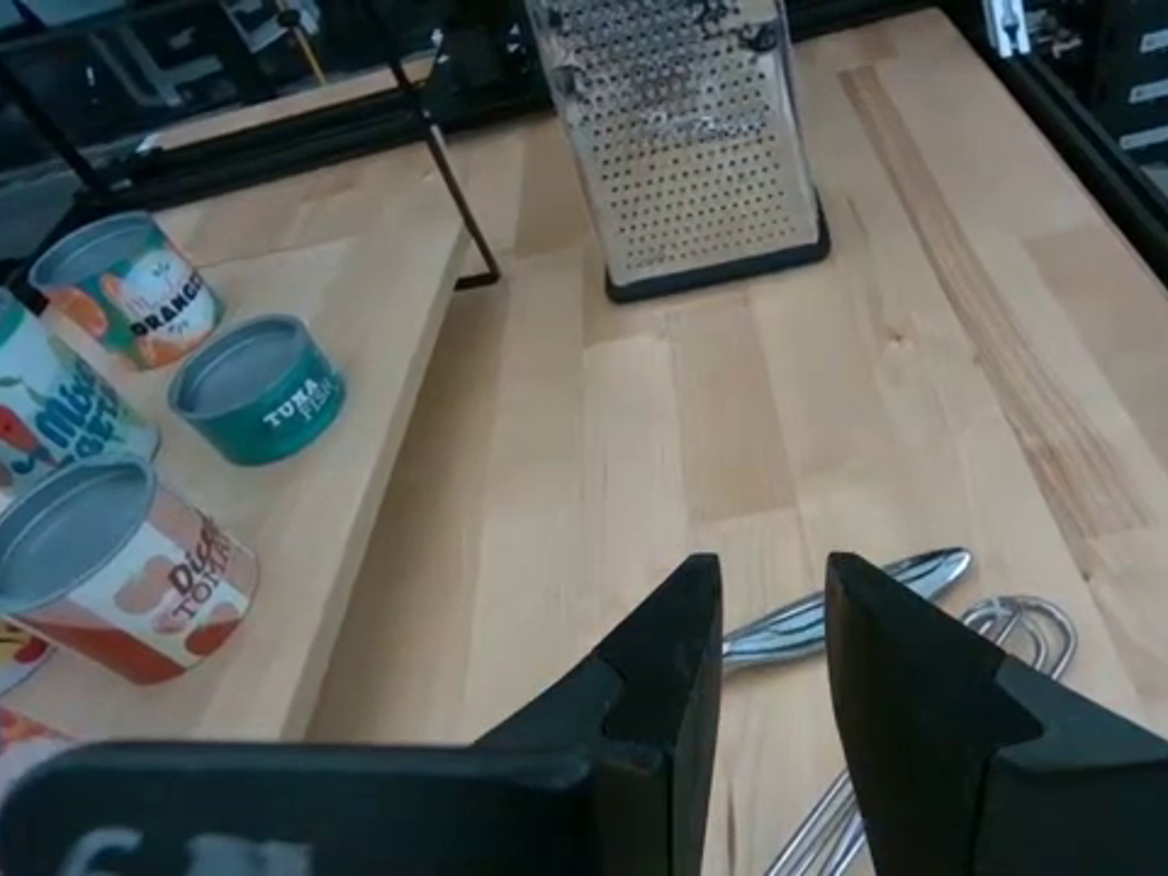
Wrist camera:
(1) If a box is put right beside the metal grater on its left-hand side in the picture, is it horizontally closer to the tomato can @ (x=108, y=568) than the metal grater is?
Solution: Yes
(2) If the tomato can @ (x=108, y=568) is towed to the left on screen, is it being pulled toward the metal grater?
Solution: No
